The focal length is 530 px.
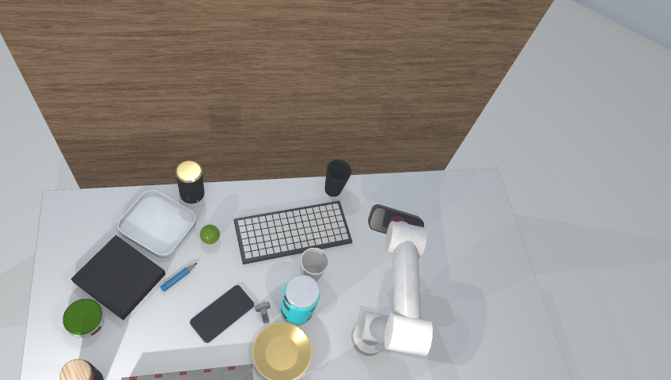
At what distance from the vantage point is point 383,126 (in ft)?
5.772

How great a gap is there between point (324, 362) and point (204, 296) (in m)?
0.340

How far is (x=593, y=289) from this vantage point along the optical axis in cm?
224.2

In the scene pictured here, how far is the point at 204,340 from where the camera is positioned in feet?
4.143

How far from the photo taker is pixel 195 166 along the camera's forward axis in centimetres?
136.0

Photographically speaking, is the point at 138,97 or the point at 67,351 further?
the point at 138,97

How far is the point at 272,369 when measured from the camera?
4.125 feet

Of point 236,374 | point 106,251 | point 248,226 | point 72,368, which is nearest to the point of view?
point 72,368

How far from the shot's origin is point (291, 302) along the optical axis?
1202mm

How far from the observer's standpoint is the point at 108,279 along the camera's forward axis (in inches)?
50.22

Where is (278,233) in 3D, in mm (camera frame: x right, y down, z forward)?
(-154, 116, 1421)

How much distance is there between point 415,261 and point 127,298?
69.7 centimetres

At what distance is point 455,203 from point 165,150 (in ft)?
3.017

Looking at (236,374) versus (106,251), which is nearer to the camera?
(236,374)

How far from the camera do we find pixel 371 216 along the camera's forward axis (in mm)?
1246

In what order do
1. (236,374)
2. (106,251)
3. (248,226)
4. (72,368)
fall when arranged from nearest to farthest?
(72,368)
(236,374)
(106,251)
(248,226)

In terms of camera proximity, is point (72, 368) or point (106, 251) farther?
point (106, 251)

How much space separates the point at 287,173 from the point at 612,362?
1.480 meters

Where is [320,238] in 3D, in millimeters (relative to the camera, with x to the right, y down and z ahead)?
(-42, 132, 1433)

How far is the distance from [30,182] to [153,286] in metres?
1.097

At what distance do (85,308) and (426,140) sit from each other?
1.198 metres

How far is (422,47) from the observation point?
1.452 metres

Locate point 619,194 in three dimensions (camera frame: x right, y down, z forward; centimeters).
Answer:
(134.9, 2.1, 251.9)
